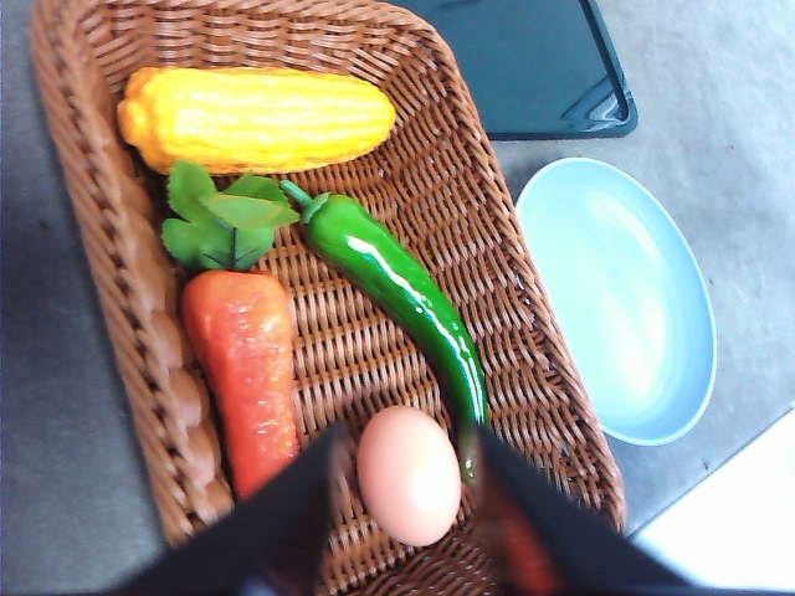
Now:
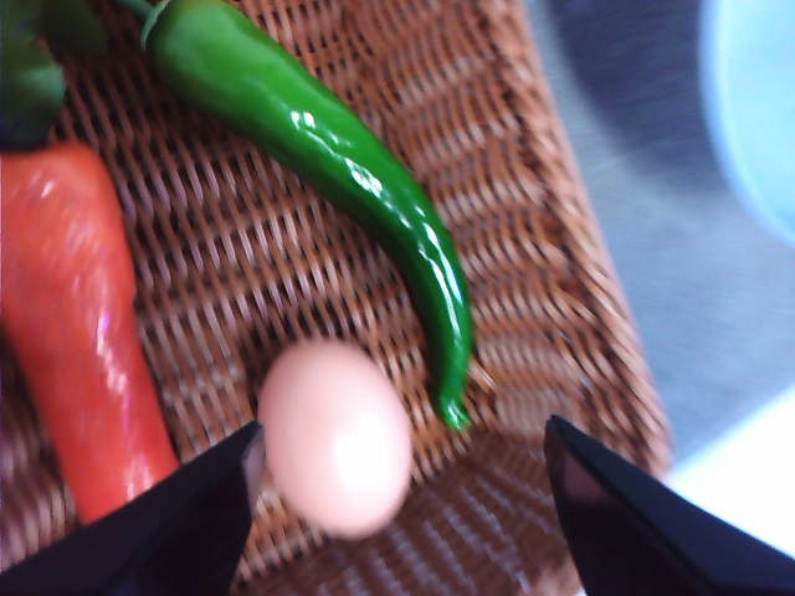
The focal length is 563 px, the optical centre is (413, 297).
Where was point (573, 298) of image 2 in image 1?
[555, 387]
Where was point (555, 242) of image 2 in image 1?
[542, 350]
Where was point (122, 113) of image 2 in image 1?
[273, 258]
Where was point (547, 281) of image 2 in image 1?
[537, 376]
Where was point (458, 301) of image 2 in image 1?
[478, 388]
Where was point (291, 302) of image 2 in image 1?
[368, 388]
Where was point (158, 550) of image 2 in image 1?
on the gripper
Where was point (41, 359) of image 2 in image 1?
[241, 402]
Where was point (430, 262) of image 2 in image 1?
[462, 361]
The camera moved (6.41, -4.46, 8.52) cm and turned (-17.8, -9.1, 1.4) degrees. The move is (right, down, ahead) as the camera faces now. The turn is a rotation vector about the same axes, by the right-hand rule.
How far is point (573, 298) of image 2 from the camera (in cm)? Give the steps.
Same point in image 1: (555, 387)
Lens distortion: small
Corrected for the turn = (555, 387) rotated by (17.8, 9.1, -1.4) degrees = (656, 206)
Parallax in y = 206 - 298 = -92 px
Pixels from centre = 206 - 297 = -91 px
Depth = (focal length * move down - pixels from centre * move ahead) / parallax = (563 * (-4.46) - (-91) * 8.52) / (-92) = (-2510.98 - (-775.32)) / (-92) = -1735.66 / (-92) = 18.9 cm
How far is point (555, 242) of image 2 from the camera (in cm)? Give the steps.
Same point in image 1: (542, 350)
Lens distortion: small
Corrected for the turn = (542, 350) rotated by (17.8, 9.1, -1.4) degrees = (644, 166)
Parallax in x = 644 - 555 = 89 px
Pixels from centre = 644 - 413 = 231 px
Depth = (focal length * move right - pixels from centre * move ahead) / parallax = (563 * 6.41 - 231 * 8.52) / 89 = (3608.83 - 1968.12) / 89 = 1640.71 / 89 = 18.4 cm
